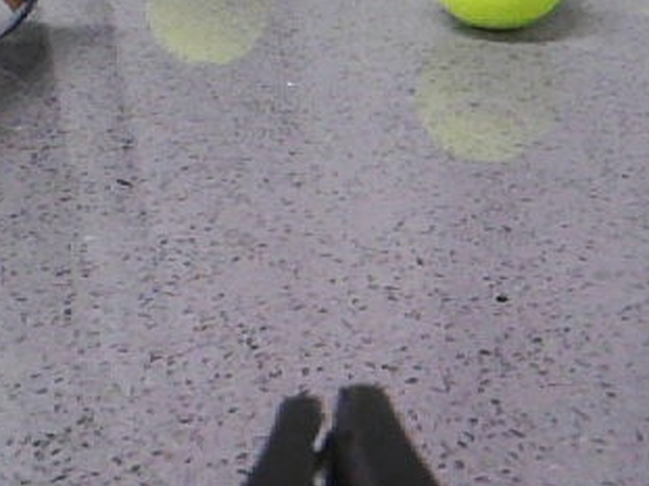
**Question:** Which sits closer to the camera, point x=178, y=341 or point x=253, y=67, in this frame?
**Answer:** point x=178, y=341

**Question:** Compared with point x=443, y=347, is point x=163, y=96 closer to the camera? Reply YES or NO.
**Answer:** NO

**Question:** How far into the scene is point x=424, y=17, counting from the camera, in cm? Round it.
**Answer:** 47 cm

**Question:** Taking point x=243, y=368 as the reference, how far behind it is point x=602, y=84 in depth, in cm? Round it.
**Answer:** 16 cm

